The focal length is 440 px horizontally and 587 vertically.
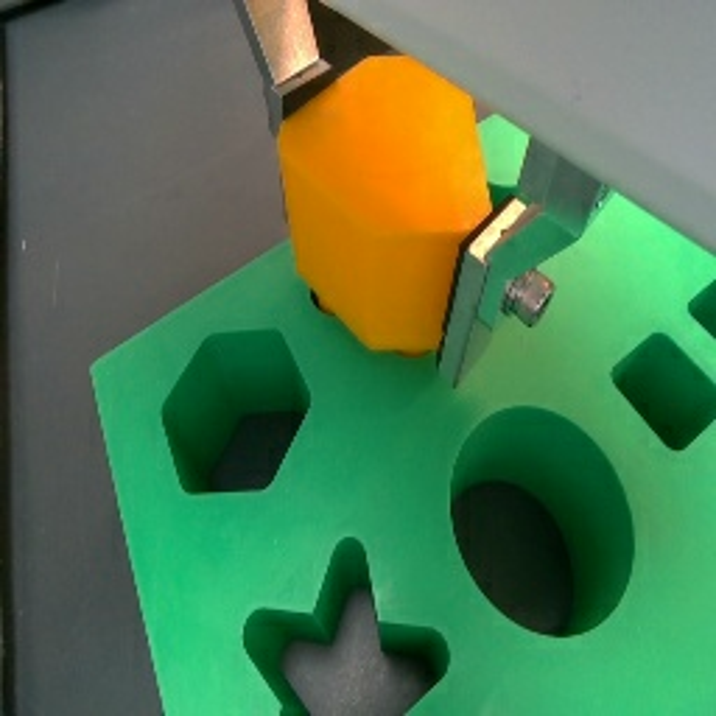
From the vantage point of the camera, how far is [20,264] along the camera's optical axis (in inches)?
10.40

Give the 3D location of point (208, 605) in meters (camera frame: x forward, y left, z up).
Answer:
(0.127, 0.041, -0.054)

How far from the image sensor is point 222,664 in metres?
0.12

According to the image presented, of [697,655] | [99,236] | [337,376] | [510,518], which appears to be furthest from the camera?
[99,236]

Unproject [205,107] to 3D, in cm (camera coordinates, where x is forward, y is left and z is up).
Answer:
(31.6, 10.5, 13.8)

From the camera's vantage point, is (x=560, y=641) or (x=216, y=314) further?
(x=216, y=314)

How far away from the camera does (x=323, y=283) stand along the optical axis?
144 mm

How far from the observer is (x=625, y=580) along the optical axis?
12.3 cm

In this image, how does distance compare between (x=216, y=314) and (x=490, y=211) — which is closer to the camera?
(x=490, y=211)

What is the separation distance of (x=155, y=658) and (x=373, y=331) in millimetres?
95

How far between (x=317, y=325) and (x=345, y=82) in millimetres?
64

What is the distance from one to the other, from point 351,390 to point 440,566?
52 mm

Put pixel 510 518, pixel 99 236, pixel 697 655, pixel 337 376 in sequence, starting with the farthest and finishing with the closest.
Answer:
1. pixel 99 236
2. pixel 510 518
3. pixel 337 376
4. pixel 697 655

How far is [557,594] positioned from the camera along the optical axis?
6.50 inches

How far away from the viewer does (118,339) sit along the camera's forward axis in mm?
234

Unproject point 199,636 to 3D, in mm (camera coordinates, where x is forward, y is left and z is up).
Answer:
(124, 43, -59)

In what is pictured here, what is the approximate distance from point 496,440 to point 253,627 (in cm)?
9.5

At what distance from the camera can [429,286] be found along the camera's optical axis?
0.12 meters

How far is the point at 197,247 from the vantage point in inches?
10.16

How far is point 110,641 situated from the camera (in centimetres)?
17.2

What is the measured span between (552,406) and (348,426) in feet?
0.22

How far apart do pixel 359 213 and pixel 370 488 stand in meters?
0.06

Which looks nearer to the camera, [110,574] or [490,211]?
[490,211]
